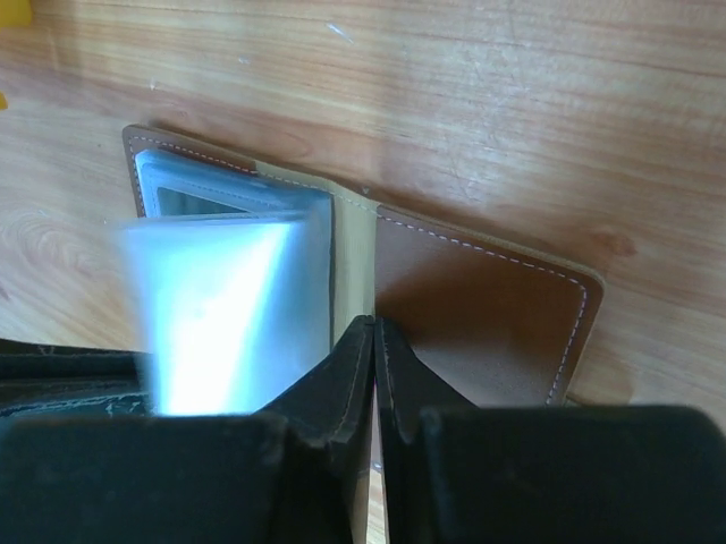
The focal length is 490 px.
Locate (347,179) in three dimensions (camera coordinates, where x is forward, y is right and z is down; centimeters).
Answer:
(13.5, -0.4, -2.6)

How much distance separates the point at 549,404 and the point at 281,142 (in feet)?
0.343

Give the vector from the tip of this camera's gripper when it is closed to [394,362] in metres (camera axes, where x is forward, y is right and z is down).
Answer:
(-0.046, 0.007, 0.002)

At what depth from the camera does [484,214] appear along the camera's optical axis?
118 millimetres

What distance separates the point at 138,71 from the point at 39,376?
10.0 centimetres

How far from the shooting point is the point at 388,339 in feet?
0.396

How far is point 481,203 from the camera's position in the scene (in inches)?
4.61

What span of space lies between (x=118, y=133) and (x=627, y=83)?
6.66 inches

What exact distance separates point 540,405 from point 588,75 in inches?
3.28

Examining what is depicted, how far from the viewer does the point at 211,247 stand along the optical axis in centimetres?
13.3

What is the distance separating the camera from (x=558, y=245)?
0.366ft

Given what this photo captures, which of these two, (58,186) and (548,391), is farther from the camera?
(58,186)

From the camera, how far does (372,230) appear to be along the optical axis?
0.135 metres

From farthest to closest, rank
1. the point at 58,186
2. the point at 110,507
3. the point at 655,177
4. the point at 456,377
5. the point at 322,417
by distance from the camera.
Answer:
the point at 58,186, the point at 456,377, the point at 655,177, the point at 322,417, the point at 110,507

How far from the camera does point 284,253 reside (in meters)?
0.134

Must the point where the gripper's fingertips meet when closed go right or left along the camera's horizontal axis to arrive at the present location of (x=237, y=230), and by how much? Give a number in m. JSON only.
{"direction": "left", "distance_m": 0.033}

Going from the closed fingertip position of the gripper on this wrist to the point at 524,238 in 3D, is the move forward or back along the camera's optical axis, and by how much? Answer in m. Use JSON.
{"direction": "back", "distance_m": 0.034}

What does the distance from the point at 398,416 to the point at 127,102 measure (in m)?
0.154

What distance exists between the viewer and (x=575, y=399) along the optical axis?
5.03 inches

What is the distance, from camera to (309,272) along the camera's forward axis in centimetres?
14.0

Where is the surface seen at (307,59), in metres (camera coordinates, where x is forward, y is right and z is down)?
(0.125, -0.014, -0.055)

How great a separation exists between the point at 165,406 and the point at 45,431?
129 mm

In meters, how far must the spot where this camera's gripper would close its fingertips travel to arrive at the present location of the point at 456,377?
0.032

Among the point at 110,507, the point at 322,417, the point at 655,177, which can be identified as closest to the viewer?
the point at 110,507

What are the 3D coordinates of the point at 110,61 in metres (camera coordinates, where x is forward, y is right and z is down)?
(0.166, -0.086, -0.071)

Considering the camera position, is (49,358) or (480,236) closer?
(480,236)

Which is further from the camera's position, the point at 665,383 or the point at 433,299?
the point at 433,299
